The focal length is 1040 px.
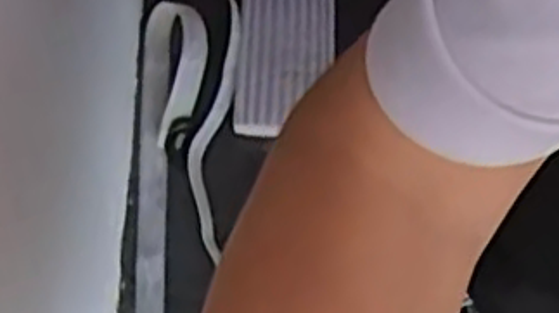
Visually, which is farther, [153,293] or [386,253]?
[153,293]

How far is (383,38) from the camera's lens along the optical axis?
327mm

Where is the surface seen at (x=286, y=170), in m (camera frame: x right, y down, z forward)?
(0.002, 0.005, 0.350)

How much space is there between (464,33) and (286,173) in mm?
86

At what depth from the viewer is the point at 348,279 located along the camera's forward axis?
1.091 ft

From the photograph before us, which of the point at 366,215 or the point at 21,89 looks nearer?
the point at 366,215

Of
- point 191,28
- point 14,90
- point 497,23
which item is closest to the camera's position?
point 497,23

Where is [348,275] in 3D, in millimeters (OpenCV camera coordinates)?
(22, 38, 333)

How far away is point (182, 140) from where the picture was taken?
0.75m

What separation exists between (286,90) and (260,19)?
0.06 metres

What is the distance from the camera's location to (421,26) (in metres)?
0.31

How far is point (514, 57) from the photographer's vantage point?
287 millimetres

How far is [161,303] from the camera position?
742mm

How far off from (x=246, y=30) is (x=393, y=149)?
425mm

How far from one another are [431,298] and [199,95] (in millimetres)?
417

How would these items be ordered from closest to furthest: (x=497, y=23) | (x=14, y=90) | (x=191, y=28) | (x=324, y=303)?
(x=497, y=23)
(x=324, y=303)
(x=14, y=90)
(x=191, y=28)

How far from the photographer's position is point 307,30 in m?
0.75

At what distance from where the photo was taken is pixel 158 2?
30.24 inches

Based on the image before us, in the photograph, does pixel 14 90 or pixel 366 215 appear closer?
pixel 366 215

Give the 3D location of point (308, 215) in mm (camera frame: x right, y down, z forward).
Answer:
(10, 19, 337)

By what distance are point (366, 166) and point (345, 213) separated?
17 millimetres

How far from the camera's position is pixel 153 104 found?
76.1 cm

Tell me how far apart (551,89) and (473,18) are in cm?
3.0
